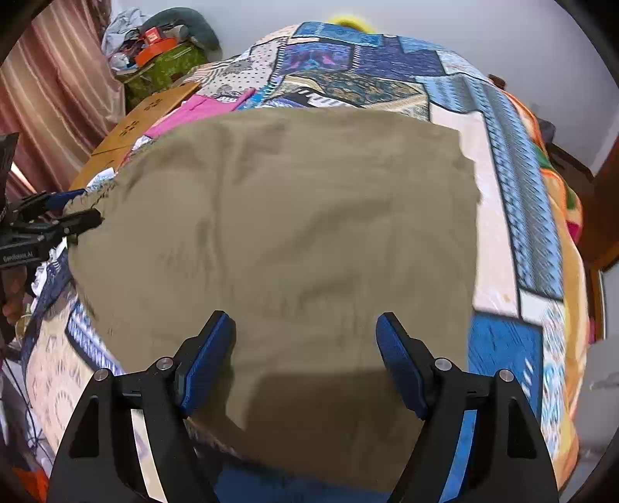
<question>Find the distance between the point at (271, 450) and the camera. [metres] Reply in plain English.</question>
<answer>Roughly 0.088 m.</answer>
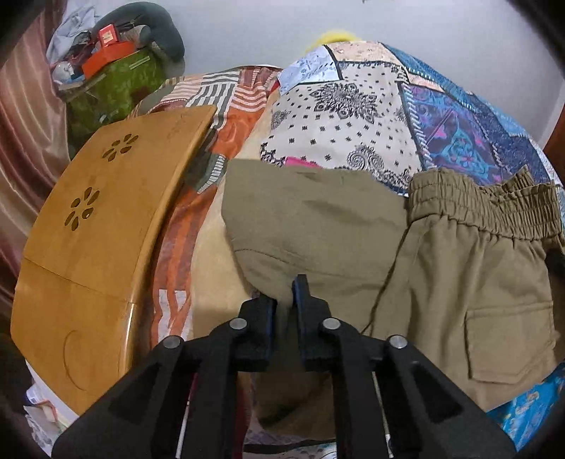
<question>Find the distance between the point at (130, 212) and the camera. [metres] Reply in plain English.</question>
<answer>Roughly 0.206 m.</answer>
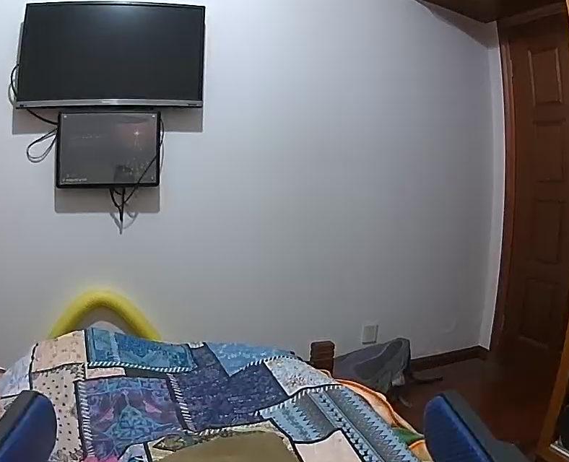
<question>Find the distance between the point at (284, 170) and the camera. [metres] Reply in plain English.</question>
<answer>Roughly 1.907 m.</answer>
